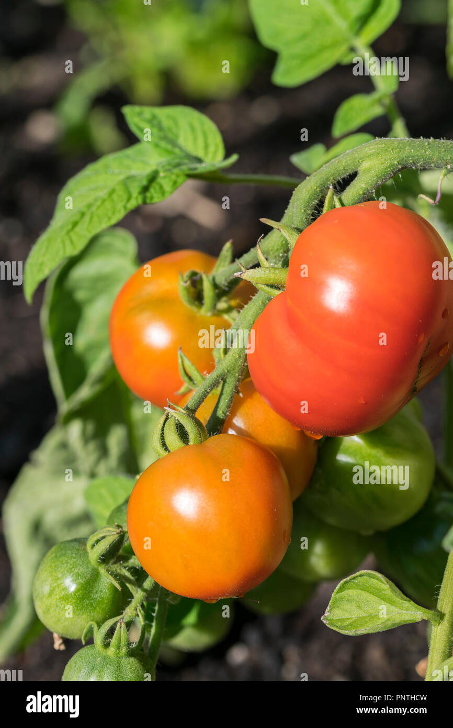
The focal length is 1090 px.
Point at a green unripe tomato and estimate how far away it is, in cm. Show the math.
Location: (366, 474)
Opposite edges: (315, 513), (429, 440)
Size in the image = √((429 − 315)² + (513 − 440)²) = 135 px
Actual size ≈ 5.3 cm
Depth = focal length × actual size ÷ size in the image = 1090 × 5.3 ÷ 135 = 42.8 cm
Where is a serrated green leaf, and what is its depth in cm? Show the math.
Location: (126, 183)
Opposite edges: (24, 271), (207, 118)
Size in the image = √((207 − 24)² + (271 − 118)²) = 239 px
Actual size ≈ 9.7 cm
Depth = focal length × actual size ÷ size in the image = 1090 × 9.7 ÷ 239 = 44.2 cm
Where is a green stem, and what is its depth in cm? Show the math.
Location: (229, 365)
Opposite edges: (208, 434), (259, 293)
Size in the image = √((259 − 208)² + (434 − 293)²) = 150 px
Actual size ≈ 5.2 cm
Depth = focal length × actual size ÷ size in the image = 1090 × 5.2 ÷ 150 = 37.8 cm
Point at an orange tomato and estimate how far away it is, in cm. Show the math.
Location: (212, 518)
Opposite edges: (143, 567), (280, 466)
Size in the image = √((280 − 143)² + (567 − 466)²) = 170 px
Actual size ≈ 5.5 cm
Depth = focal length × actual size ÷ size in the image = 1090 × 5.5 ÷ 170 = 35.3 cm
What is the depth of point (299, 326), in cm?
34.8
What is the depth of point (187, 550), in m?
0.348
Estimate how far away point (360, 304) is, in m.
0.339
